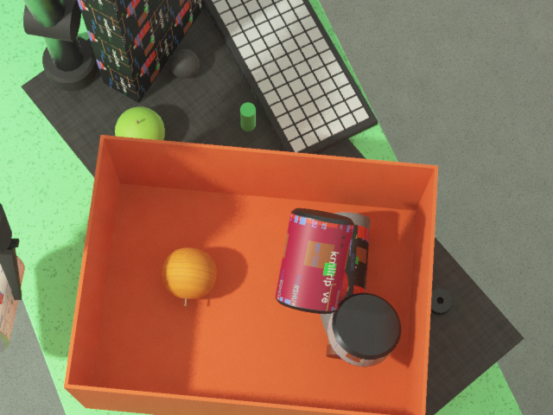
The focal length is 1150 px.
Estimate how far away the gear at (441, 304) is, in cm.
144.8
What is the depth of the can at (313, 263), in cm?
130.8
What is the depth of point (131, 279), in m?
1.479
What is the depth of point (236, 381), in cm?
144.1
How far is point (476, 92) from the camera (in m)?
2.532
